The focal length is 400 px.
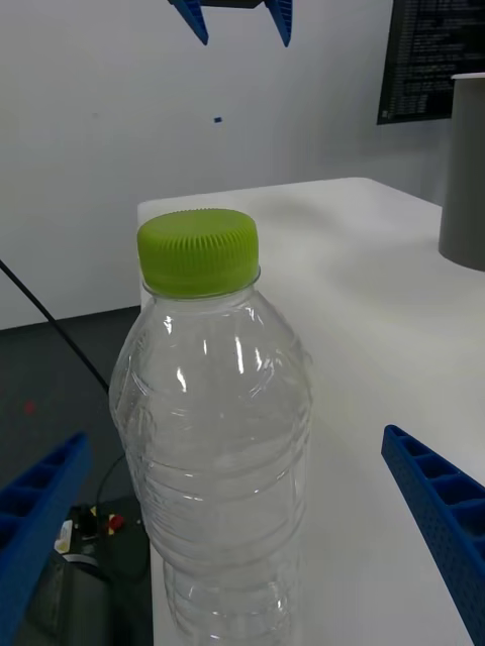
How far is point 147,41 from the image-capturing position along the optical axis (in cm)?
147.6

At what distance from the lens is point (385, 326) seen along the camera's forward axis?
435 millimetres

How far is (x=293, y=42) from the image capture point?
63.09 inches

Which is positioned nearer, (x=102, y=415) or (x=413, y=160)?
(x=102, y=415)

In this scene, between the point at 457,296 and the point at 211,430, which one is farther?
the point at 457,296

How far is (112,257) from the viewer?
6.074ft

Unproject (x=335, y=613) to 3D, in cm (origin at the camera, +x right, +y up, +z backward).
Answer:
(5.0, -14.7, -20.1)

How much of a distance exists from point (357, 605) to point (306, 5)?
195.9cm

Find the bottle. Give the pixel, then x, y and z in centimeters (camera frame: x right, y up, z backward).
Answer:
[217, 424], at (-0.5, -2.5, -10.0)

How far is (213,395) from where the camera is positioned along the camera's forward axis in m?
0.099

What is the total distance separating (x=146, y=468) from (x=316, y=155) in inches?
78.63

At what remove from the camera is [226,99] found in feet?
5.409

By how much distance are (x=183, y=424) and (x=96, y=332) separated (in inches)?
72.64

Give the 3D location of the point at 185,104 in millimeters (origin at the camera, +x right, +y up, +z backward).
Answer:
(-216, 912, -1618)

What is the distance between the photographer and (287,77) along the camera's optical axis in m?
1.665

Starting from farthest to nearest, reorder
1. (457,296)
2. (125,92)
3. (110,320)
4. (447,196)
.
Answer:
(110,320) > (125,92) > (447,196) > (457,296)

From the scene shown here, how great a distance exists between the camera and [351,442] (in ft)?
0.978

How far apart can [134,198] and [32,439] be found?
3.499 ft
